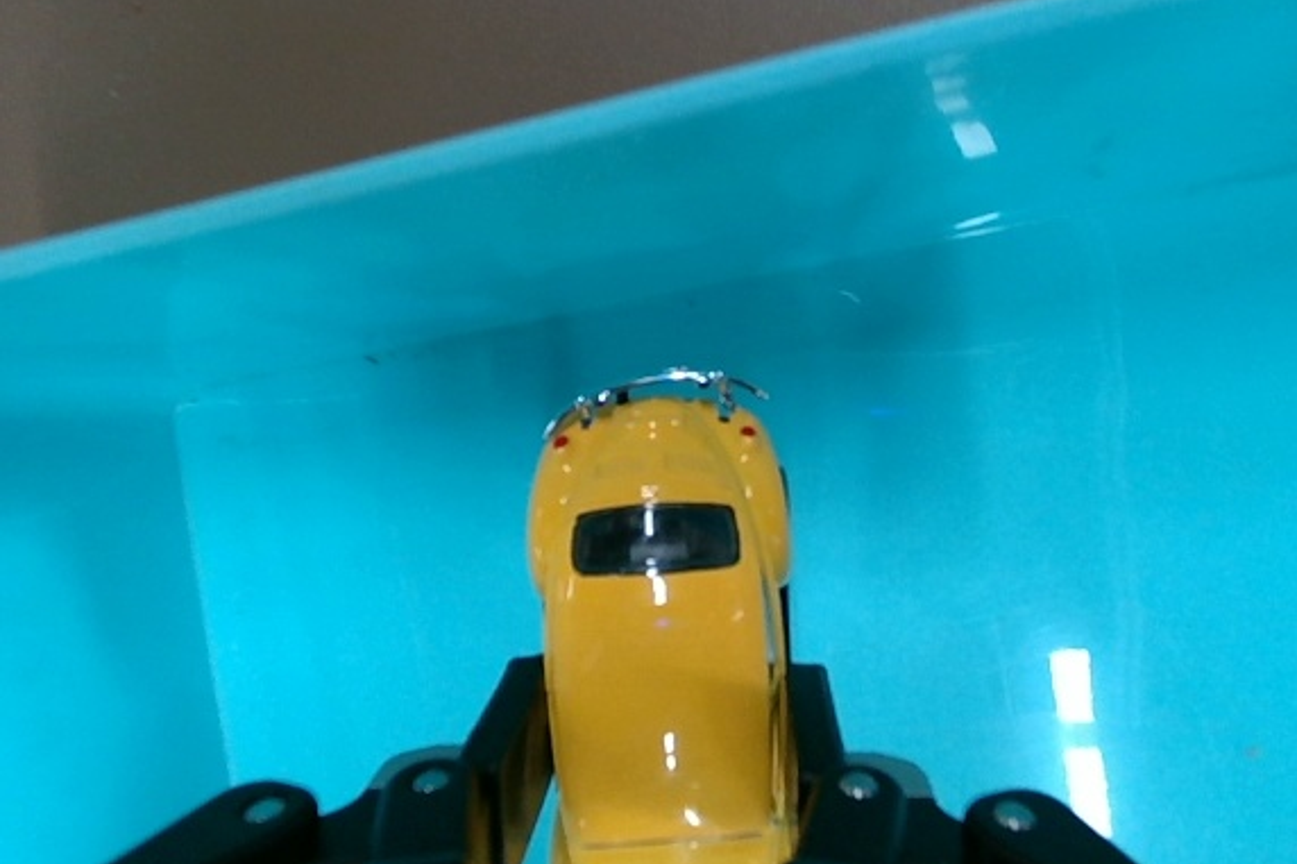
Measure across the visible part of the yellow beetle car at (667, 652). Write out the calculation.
Real size ≈ 4.0 cm
Opposite edges: (546, 656), (786, 649)
Size in the image = √((786 - 546)² + (656 - 649)²) = 240 px
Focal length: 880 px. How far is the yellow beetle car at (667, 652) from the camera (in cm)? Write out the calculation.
Depth = focal length · real size / size in the image = 880 · 4.0 / 240 = 14.7 cm
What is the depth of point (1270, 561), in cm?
18.6
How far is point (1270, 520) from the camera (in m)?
0.186
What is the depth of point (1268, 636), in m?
0.186
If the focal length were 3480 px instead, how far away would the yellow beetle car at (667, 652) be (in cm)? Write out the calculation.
Depth = focal length · real size / size in the image = 3480 · 4.0 / 240 = 58.0 cm
